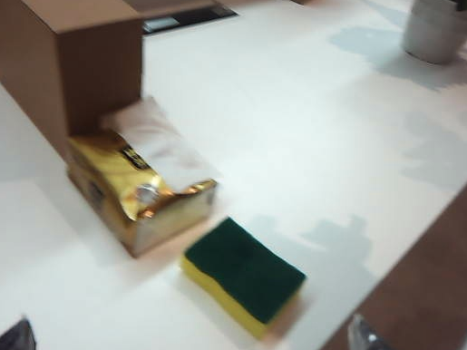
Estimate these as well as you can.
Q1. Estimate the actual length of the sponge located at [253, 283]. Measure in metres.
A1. 0.099 m

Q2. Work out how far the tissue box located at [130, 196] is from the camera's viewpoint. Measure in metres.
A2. 0.387 m

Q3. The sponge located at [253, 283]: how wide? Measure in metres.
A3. 0.069 m

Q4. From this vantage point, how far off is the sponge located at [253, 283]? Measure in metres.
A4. 0.378 m

